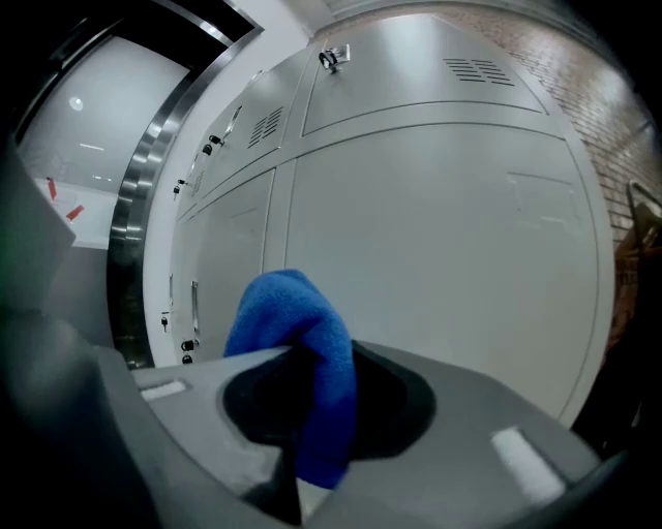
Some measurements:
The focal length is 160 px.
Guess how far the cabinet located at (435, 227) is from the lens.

8.8 cm.

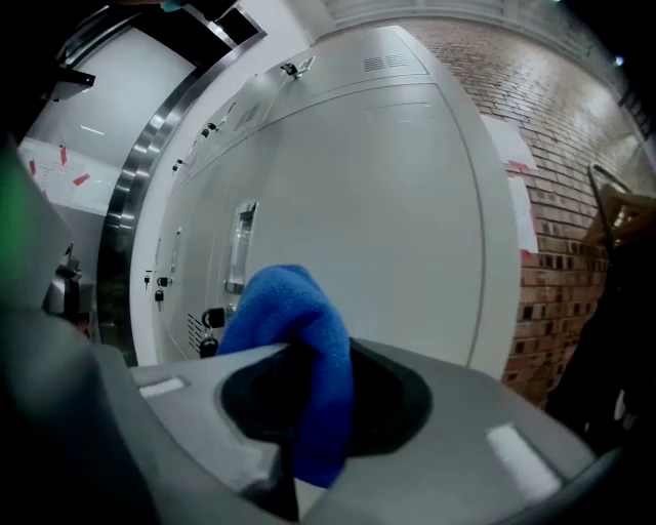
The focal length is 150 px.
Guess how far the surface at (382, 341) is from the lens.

9.7 cm.

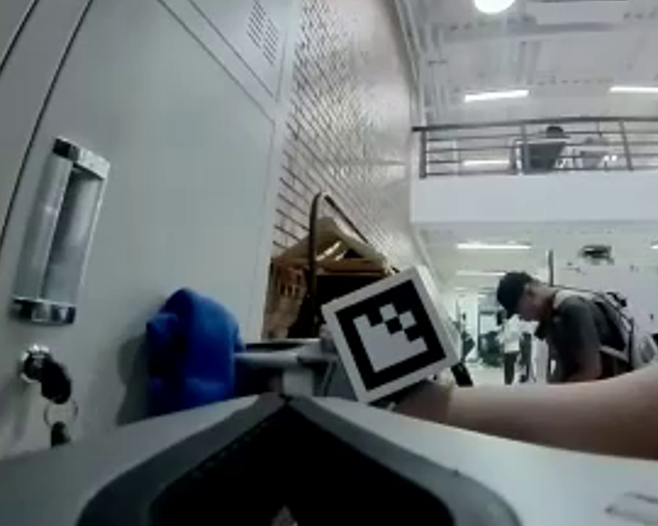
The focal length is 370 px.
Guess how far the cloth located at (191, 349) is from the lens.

23.2 cm.

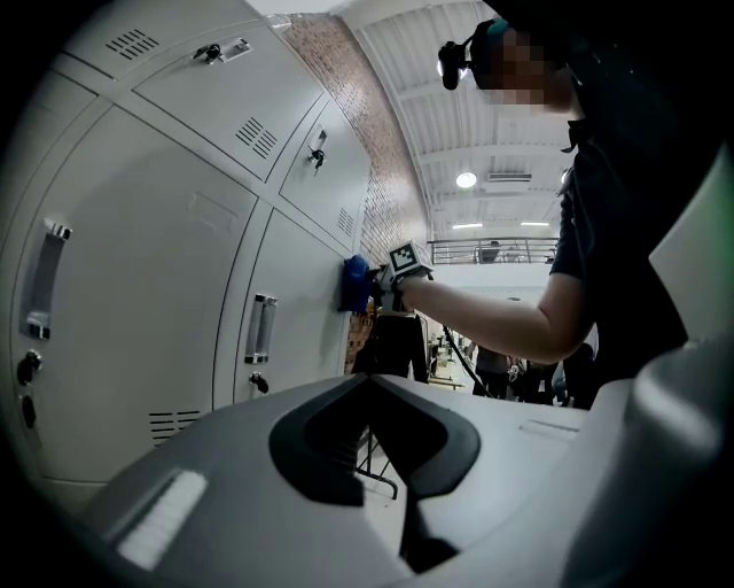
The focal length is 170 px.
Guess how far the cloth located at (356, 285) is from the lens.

42.3 cm.

